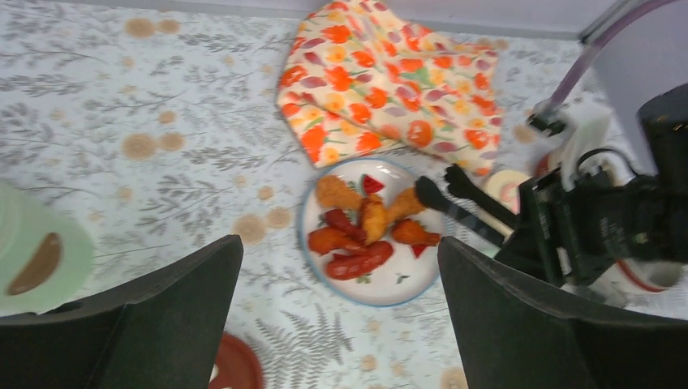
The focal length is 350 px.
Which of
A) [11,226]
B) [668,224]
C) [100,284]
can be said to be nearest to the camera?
[668,224]

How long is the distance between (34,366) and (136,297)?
1.13 inches

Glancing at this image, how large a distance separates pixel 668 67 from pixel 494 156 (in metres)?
0.448

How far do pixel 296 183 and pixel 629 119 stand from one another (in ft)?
2.306

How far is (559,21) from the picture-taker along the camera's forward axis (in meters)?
0.745

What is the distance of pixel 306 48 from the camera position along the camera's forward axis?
511mm

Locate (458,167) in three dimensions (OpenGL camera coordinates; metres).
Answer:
(0.136, 0.037, -0.419)

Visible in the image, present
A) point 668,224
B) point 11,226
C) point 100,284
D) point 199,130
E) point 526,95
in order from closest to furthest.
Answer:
point 668,224
point 11,226
point 100,284
point 199,130
point 526,95

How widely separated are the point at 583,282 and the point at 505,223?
0.315 feet

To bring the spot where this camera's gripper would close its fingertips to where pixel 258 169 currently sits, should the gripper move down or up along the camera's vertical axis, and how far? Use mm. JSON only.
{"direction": "up", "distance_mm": 58}

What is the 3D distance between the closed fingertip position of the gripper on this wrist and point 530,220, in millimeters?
224

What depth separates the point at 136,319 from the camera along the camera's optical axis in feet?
0.245

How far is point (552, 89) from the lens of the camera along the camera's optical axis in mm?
683

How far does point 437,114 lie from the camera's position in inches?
20.94

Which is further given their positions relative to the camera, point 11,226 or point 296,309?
point 296,309

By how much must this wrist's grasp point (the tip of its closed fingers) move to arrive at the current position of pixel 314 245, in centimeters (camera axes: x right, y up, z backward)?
(-3.7, -4.0, -28.3)

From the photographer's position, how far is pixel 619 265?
50.6cm

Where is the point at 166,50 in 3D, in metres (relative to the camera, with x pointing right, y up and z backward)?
(-0.266, 0.220, -0.513)

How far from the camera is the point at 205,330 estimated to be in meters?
0.111

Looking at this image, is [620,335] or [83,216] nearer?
[620,335]

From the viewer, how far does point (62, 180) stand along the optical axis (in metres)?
0.415

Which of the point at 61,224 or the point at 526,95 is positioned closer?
the point at 61,224

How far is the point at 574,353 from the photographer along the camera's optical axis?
63mm

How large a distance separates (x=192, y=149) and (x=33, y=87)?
0.215 m

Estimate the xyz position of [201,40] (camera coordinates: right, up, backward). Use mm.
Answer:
(-222, 243, -534)

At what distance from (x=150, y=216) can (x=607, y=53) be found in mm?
953

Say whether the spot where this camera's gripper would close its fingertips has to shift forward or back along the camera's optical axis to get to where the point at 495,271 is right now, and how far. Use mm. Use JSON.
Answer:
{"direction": "back", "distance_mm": 48}
